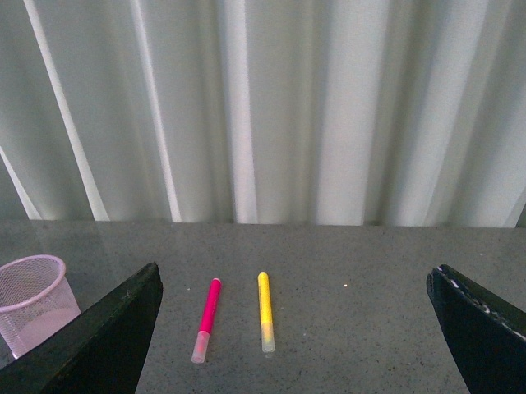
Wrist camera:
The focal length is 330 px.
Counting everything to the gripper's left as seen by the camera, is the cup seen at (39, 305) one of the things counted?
Yes

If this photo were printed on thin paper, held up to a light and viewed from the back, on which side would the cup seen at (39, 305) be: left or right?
Right

